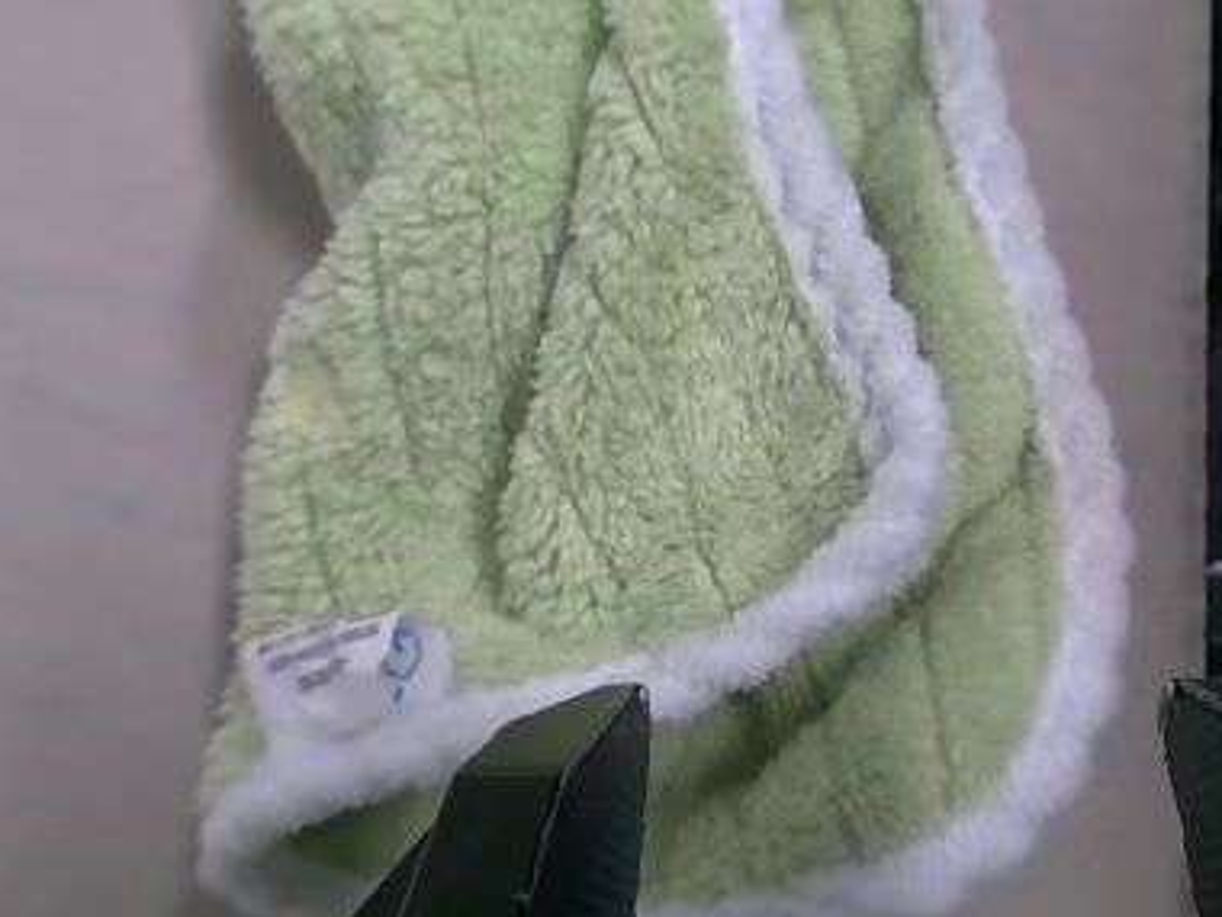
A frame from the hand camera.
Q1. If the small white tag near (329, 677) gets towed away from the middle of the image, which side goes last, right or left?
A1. right

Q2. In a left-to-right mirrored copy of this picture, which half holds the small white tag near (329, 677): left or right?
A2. right

